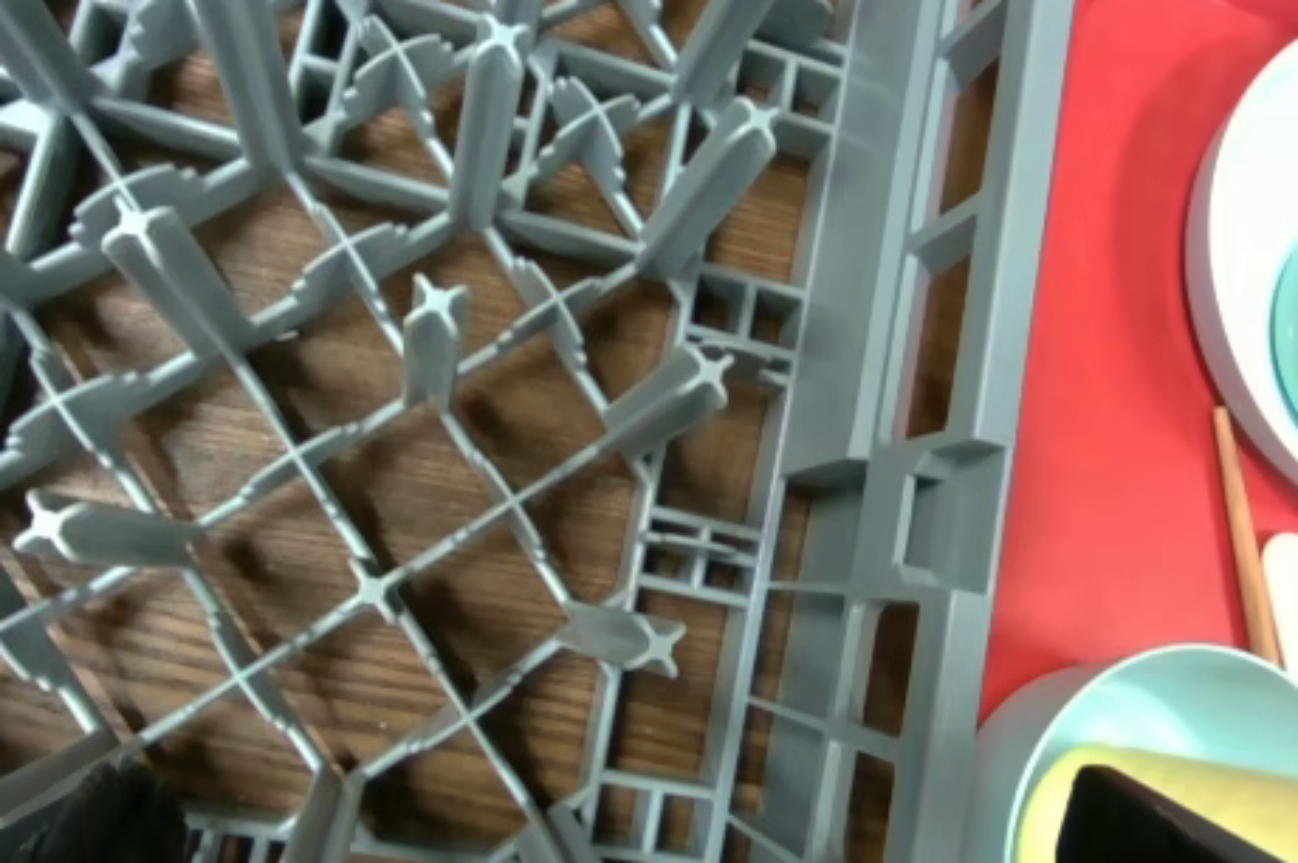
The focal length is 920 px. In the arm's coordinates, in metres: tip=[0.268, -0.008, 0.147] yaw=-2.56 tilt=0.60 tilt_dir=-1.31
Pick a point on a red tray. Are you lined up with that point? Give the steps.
Red tray: at (1113, 573)
Spot straight below the gripper: (500, 683)
Gap right in the image ≈ 0.196 m
Gap up in the image ≈ 0.031 m
Image right, in the arm's axes = (cos(yaw), sin(yaw)) = (cos(-2.56), sin(-2.56)) = (-0.836, -0.549)
Image up, in the arm's axes = (-sin(yaw), cos(yaw)) = (0.549, -0.836)
Move = gap right * image right + gap up * image up = 0.196 * (-0.836, -0.549) + 0.031 * (0.549, -0.836) = (-0.147, -0.134) m
Goal = tip + move = (0.268, -0.008) + (-0.147, -0.134) = (0.121, -0.142) m
Length of the move = sqrt((-0.147)^2 + (-0.134)^2) = 0.199 m
Lined up (within 0.02 m)? 0.199 >= 0.02, so no
